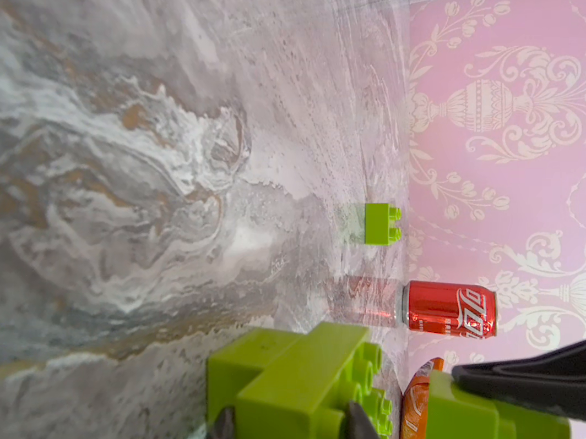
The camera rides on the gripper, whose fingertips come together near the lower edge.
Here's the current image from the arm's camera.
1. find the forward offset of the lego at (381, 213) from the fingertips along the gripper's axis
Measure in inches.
8.0
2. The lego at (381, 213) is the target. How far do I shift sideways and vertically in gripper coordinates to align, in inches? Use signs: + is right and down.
(2.8, 1.9)
